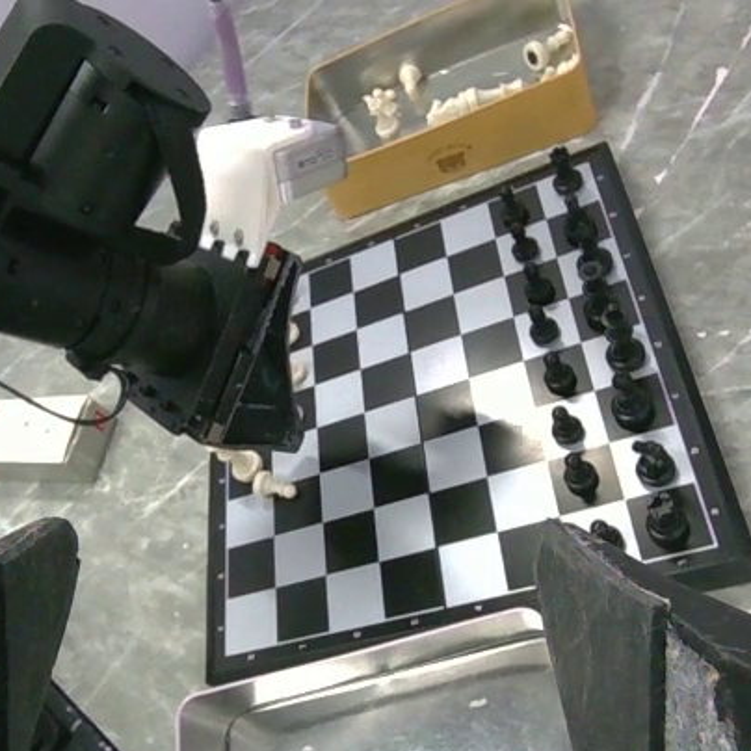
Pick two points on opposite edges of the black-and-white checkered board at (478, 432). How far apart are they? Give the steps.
True size ≈ 28.1 cm
Opposite edges: (210, 527), (685, 359)
Size in the image = √((685 - 210)² + (527 - 359)²) = 504 px
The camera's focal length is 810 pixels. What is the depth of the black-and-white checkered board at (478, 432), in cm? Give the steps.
Distance = focal length × true size / size in the image = 810 × 28.1 / 504 = 45.2 cm
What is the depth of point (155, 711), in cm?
46.8
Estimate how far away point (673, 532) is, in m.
0.360
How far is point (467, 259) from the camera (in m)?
0.494
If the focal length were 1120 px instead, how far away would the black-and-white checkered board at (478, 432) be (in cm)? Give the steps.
Distance = focal length × true size / size in the image = 1120 × 28.1 / 504 = 62.4 cm
